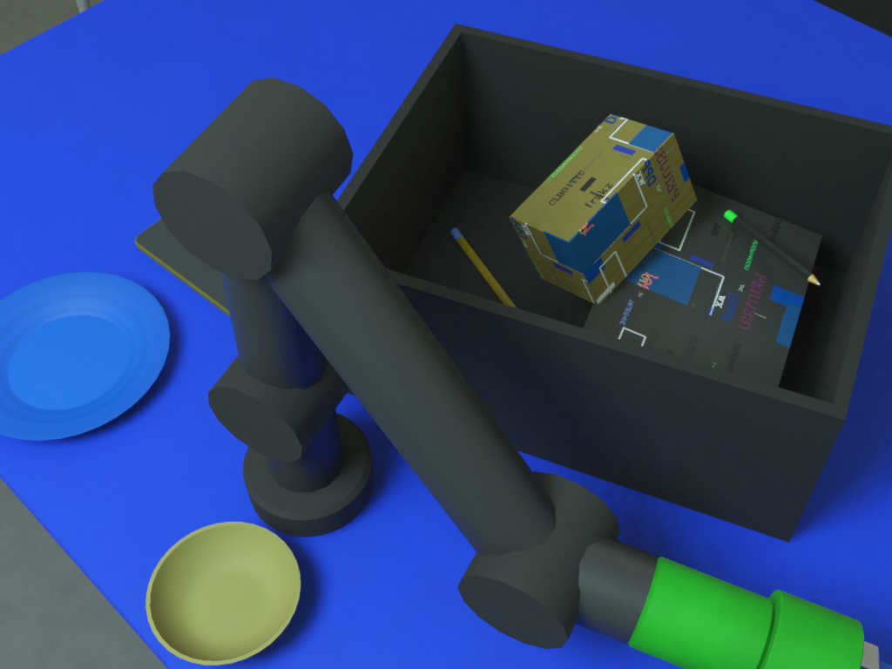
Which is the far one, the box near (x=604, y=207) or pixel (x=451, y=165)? Pixel (x=451, y=165) is more distant.
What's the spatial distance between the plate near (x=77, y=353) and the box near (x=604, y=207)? Around 48.4 centimeters, point to point.
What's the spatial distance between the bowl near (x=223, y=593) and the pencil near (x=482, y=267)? About 37.7 centimeters.
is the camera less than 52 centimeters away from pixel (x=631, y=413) nope
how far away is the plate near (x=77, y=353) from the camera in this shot The plate near (x=77, y=353) sits about 98.3 centimeters away.
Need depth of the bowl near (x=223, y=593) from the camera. 83.6 centimeters.
